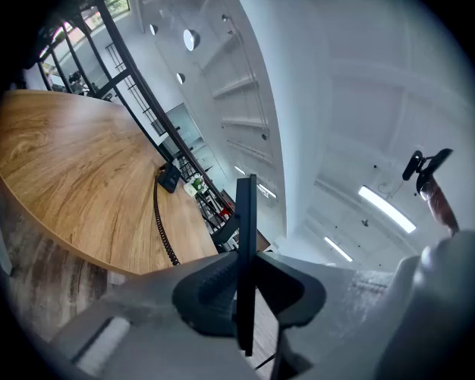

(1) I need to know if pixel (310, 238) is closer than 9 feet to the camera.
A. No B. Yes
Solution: A
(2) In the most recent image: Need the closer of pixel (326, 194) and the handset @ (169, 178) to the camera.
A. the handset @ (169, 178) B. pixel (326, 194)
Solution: A
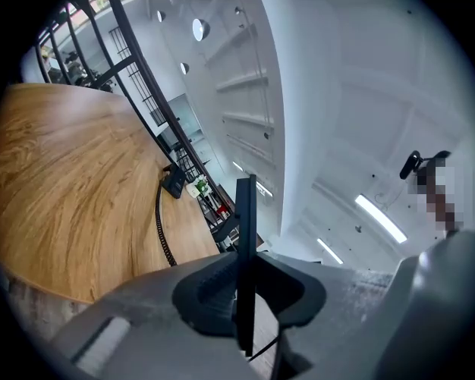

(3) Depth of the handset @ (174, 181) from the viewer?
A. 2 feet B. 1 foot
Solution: A
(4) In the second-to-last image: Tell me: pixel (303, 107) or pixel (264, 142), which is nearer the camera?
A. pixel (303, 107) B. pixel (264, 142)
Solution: A
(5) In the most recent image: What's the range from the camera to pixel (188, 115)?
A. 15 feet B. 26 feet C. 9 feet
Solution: A
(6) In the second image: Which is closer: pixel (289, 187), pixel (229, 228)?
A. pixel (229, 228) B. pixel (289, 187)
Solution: A
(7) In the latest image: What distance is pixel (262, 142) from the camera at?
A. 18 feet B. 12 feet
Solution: B
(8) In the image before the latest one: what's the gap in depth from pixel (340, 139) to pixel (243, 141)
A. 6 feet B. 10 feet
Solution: B
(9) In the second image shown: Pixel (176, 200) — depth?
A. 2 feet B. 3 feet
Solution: A
